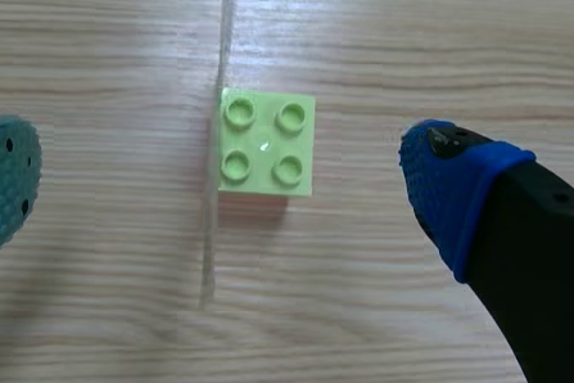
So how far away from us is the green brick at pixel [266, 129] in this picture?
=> approximately 15.8 cm
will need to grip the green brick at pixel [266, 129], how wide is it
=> approximately 2.9 cm
